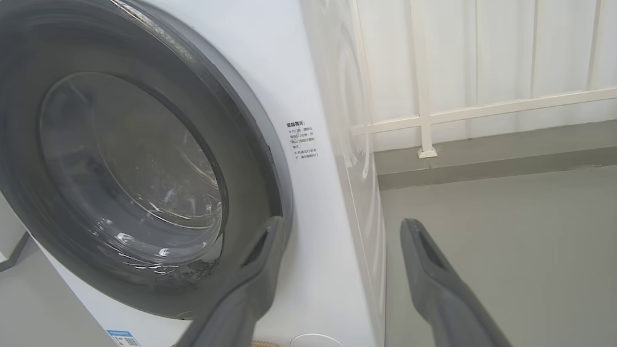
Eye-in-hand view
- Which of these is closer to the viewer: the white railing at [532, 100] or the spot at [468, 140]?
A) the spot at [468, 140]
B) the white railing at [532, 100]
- B
